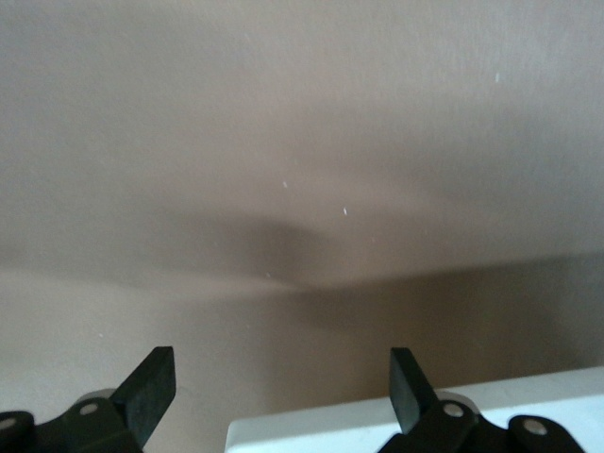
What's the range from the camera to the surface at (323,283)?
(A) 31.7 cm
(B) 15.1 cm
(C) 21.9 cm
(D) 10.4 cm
(C) 21.9 cm
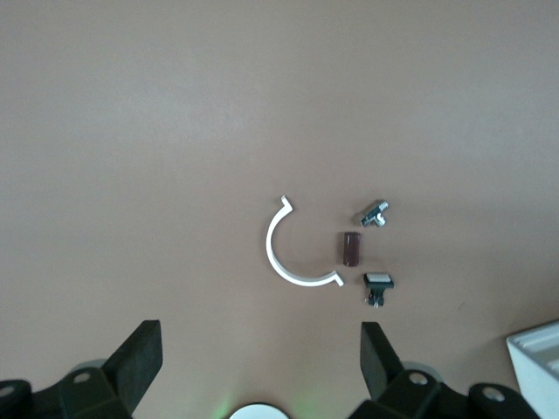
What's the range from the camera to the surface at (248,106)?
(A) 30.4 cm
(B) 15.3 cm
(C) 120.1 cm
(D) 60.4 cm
(D) 60.4 cm
